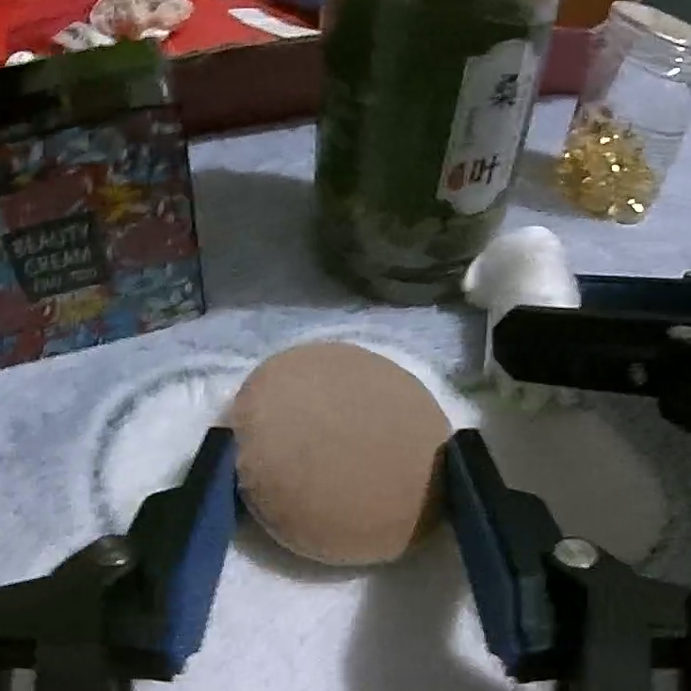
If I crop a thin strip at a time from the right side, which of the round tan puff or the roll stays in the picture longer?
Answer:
the round tan puff
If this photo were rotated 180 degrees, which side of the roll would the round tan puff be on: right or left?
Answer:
right
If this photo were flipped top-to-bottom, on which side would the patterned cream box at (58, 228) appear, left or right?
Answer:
left
